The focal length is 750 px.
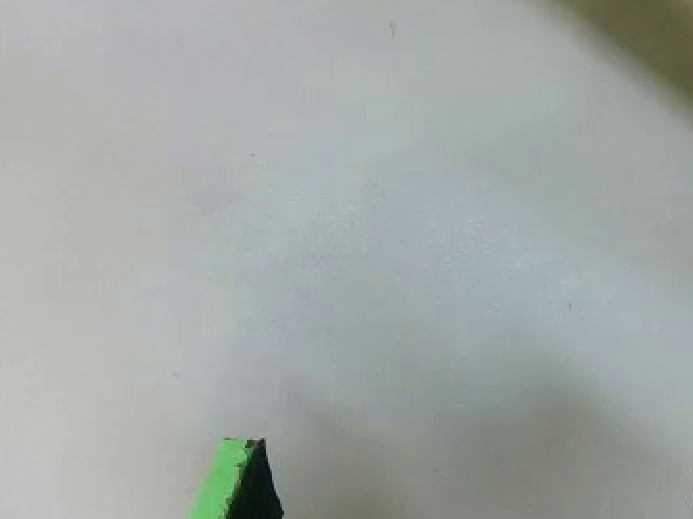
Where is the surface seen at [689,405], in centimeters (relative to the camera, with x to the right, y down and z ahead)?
(11.8, 5.2, 23.8)

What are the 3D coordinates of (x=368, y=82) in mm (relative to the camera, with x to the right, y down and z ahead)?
(7, -60, 251)

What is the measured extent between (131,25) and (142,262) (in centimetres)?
8.5

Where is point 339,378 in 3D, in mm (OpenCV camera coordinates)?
(-3, 39, 245)

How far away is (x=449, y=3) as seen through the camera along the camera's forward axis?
0.251 meters

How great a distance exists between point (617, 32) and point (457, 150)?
7.4cm

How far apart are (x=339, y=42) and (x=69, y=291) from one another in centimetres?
12.7

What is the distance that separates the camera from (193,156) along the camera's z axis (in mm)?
252

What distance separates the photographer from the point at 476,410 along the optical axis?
24.2 cm

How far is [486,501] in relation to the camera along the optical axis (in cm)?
24.0

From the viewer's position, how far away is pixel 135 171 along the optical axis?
0.252 metres

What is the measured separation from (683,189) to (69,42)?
22.8 cm

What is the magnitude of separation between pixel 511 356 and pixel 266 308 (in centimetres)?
8.2

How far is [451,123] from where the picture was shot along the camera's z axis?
24.8 cm

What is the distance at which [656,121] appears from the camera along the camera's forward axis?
0.803 feet

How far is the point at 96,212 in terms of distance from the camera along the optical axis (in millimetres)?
252

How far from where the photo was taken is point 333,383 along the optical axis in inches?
9.64

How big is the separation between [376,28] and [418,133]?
0.133ft
